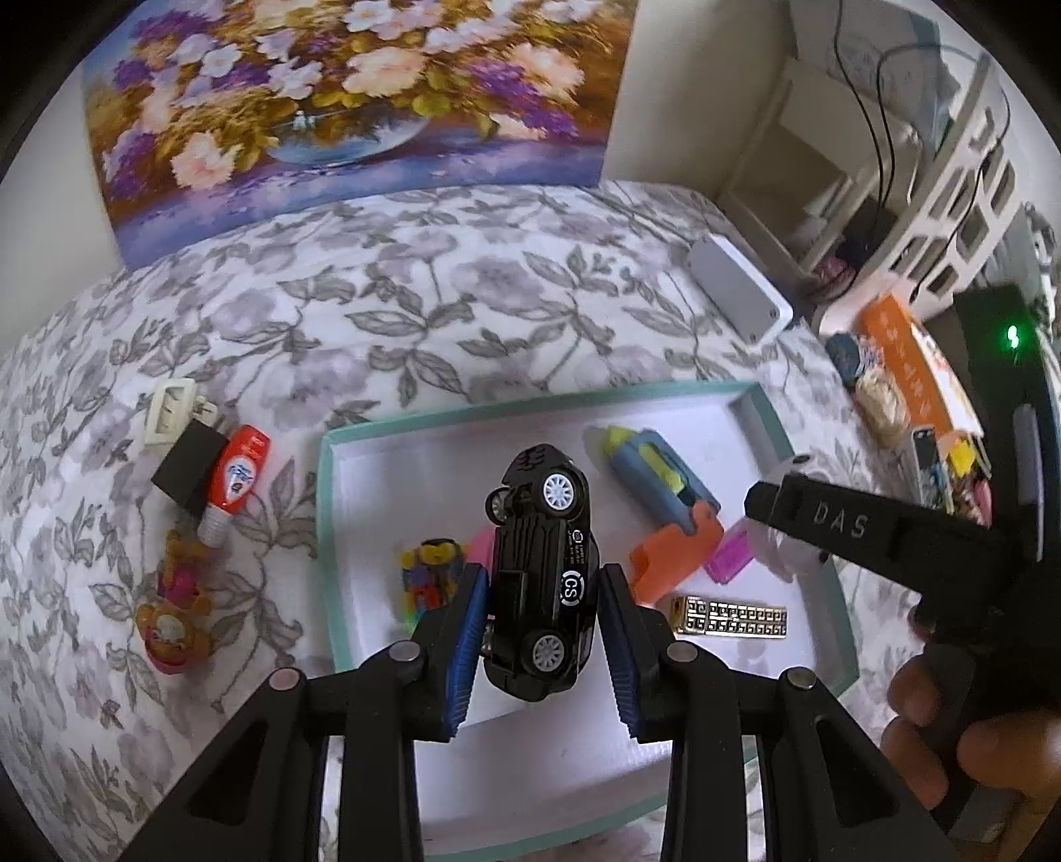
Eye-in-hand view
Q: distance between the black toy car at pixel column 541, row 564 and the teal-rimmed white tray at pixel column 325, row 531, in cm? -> 12.9 cm
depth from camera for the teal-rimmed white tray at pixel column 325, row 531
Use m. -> Estimated at 0.178 m.
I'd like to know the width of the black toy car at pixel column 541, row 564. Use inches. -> Approximately 1.2 in.
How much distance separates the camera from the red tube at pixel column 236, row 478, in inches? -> I'd estimate 7.2 in.
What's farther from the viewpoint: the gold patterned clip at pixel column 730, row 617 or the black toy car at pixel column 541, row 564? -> It's the gold patterned clip.
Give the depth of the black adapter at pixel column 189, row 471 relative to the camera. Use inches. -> About 6.7 in.
